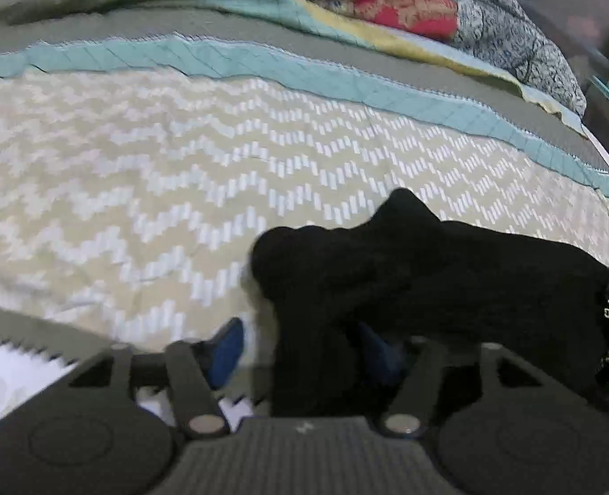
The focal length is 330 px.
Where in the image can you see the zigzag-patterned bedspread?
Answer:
(162,172)
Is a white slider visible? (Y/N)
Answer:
N.
